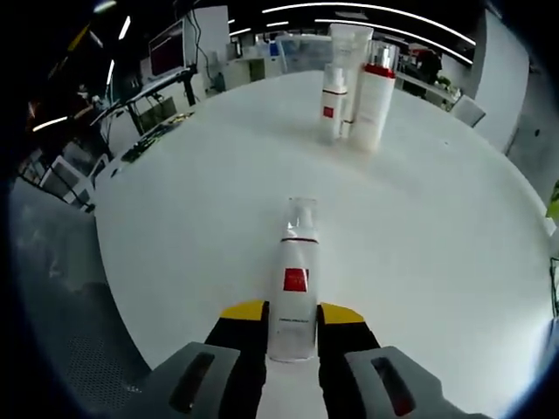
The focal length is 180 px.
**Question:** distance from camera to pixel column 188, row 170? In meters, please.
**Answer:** About 0.228 meters.

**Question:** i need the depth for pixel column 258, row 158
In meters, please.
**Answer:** 0.233 meters or so.

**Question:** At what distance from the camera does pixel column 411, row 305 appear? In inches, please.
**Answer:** The camera is 4.6 inches from pixel column 411, row 305.

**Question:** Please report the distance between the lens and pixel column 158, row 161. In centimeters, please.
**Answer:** I'd say 25.5 centimeters.

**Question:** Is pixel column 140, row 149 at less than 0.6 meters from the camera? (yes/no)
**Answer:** yes

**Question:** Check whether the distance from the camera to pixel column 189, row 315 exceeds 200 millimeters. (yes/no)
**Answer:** no

